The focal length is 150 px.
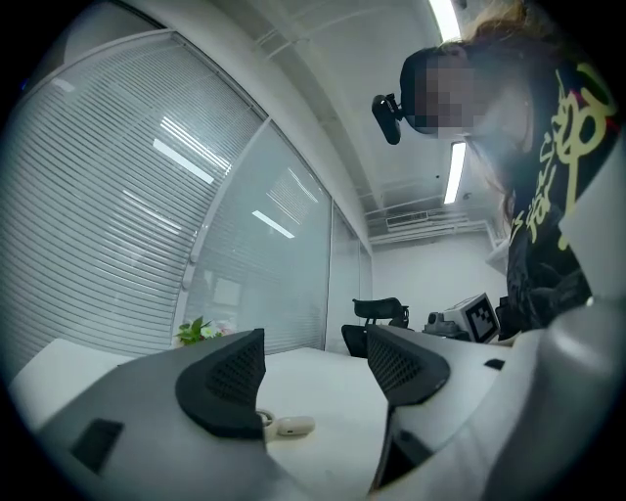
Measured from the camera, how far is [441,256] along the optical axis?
2.882m

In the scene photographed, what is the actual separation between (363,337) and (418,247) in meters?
3.326

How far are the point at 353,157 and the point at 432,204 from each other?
7.482ft

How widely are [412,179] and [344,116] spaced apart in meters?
1.825

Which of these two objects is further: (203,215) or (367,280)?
(367,280)

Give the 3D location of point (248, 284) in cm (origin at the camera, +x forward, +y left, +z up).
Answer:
(66.6, 32.0, -16.0)

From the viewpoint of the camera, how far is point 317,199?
1.433 m

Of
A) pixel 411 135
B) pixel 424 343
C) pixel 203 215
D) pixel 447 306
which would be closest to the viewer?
pixel 424 343

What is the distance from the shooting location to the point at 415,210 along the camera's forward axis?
10.670ft

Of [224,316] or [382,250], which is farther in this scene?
[382,250]

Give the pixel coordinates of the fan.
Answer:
(286, 425)

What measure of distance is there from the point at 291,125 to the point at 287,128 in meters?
0.143

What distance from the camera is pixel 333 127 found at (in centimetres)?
191.9

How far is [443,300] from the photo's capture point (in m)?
2.504

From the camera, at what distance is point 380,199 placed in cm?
303.8

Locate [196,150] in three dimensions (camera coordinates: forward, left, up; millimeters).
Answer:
(479, 539, 458)

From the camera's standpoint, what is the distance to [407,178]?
2.492 meters

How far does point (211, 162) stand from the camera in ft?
1.809
